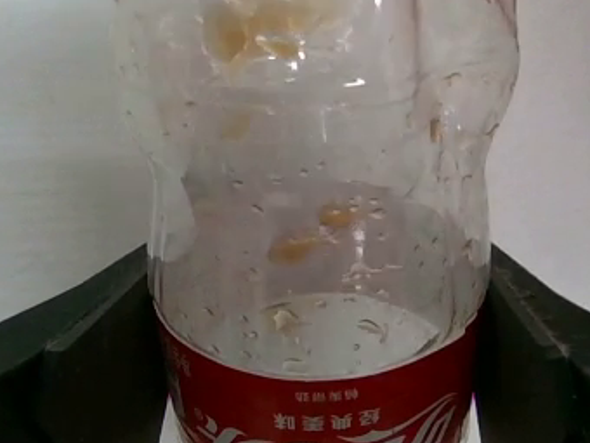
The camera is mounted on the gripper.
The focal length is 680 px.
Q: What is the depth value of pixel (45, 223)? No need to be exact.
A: Pixel (45, 223) sits about 8 in away.
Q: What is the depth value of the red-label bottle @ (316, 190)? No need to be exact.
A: The red-label bottle @ (316, 190) sits about 4 in away.
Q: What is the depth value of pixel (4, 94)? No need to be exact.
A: Pixel (4, 94) sits about 7 in away.
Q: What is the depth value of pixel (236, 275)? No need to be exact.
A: Pixel (236, 275) sits about 4 in away.
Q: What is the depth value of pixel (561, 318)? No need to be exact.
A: Pixel (561, 318) sits about 4 in away.
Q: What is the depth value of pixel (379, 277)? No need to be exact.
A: Pixel (379, 277) sits about 4 in away.
